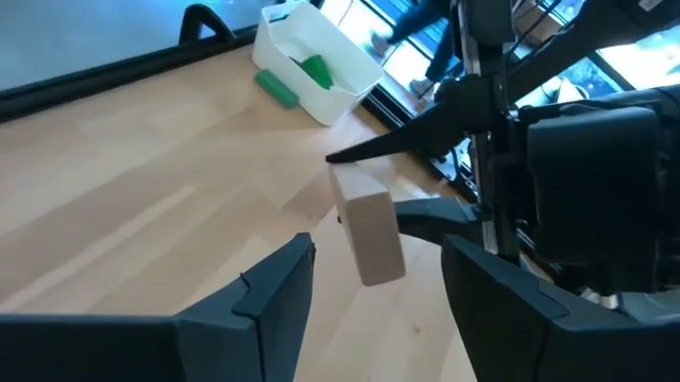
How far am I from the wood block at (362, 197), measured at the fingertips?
About 2.1 centimeters
